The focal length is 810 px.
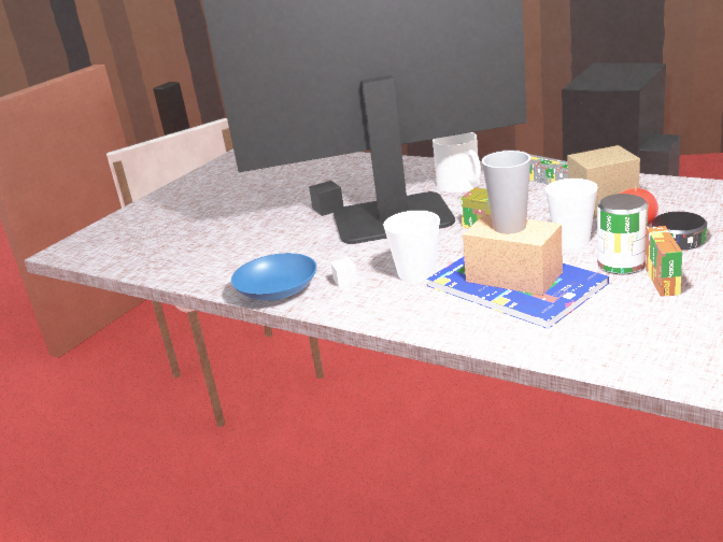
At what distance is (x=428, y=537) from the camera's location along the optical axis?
207.0 cm

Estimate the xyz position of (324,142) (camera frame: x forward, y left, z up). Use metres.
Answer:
(1.483, 0.068, 0.237)

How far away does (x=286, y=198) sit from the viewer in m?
1.747

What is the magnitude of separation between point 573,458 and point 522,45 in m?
1.267

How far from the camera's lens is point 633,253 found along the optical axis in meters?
1.244

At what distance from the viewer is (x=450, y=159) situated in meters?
1.624

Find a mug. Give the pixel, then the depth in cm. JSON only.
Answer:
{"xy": [456, 162], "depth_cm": 162.5}

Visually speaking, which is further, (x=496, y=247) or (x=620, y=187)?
(x=620, y=187)

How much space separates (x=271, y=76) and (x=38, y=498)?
5.358 feet

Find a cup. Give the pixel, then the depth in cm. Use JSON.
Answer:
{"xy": [572, 210], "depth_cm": 132.4}

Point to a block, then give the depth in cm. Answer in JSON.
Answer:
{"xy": [326, 197], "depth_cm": 162.0}

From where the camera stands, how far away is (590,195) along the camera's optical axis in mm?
1315

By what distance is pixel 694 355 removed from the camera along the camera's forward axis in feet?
3.461

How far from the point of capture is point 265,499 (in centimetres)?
227.2

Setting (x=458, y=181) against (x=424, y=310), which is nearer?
(x=424, y=310)

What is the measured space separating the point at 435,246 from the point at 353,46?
0.392m

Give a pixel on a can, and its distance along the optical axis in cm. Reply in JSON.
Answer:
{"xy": [683, 228], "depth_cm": 130.2}

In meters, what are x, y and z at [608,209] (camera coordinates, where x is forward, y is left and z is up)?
(1.229, -0.376, 0.094)

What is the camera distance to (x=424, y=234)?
1.284m

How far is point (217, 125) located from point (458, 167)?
128.5 cm
